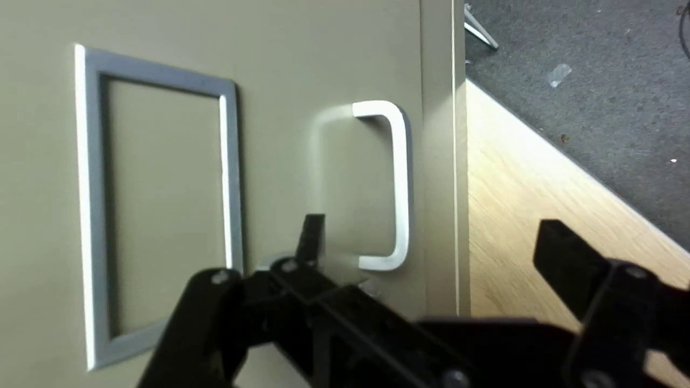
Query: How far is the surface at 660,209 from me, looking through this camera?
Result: About 105.2 centimetres.
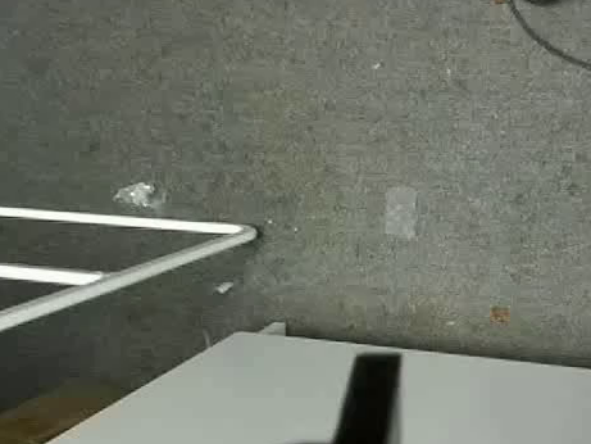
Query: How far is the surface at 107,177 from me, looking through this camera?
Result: About 141.0 centimetres.
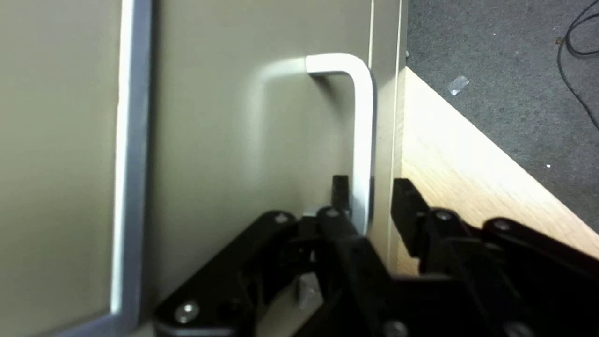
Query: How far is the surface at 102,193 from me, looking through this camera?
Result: About 8.9 centimetres.
